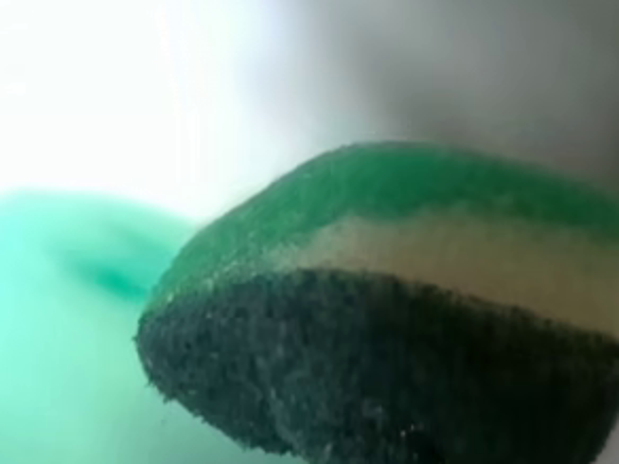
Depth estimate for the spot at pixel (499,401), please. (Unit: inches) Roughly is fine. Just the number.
3
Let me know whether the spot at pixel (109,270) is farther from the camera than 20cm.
No
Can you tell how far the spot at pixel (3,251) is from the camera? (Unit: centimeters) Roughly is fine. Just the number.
9
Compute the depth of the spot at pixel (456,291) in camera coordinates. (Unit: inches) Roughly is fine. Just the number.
3
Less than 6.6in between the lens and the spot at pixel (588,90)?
Yes
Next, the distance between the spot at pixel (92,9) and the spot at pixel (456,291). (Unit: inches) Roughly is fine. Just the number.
2
